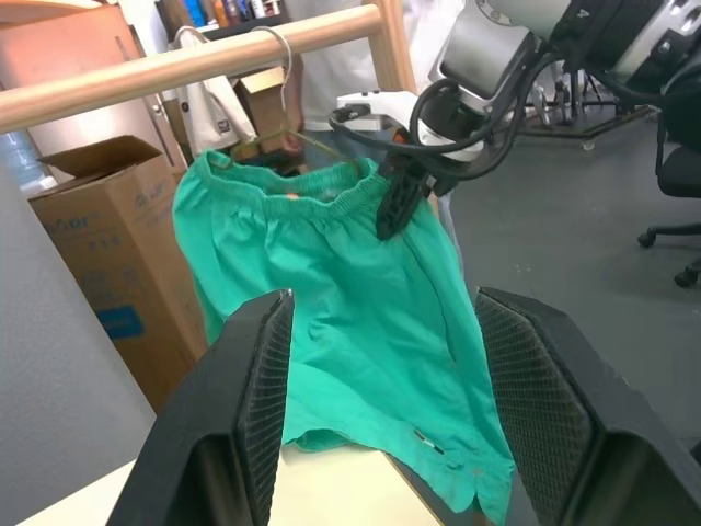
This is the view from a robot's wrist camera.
the spot at pixel column 256, row 193 vs the spot at pixel column 272, row 295 nearer camera:
the spot at pixel column 272, row 295
the spot at pixel column 379, row 115 z distance from camera:
33cm
true distance the spot at pixel column 177, row 302 to the spot at pixel column 379, row 115:
76cm
depth to the spot at pixel column 370, row 312:
41cm
lens-to-spot at pixel column 177, row 302 distance:
94cm
